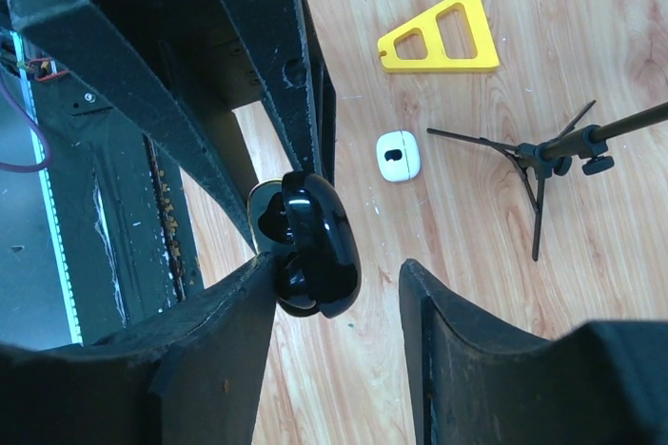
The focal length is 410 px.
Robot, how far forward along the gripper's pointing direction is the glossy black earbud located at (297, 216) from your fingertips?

Roughly 0.7 cm ahead of the tips.

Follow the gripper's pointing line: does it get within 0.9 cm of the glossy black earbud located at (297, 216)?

No.

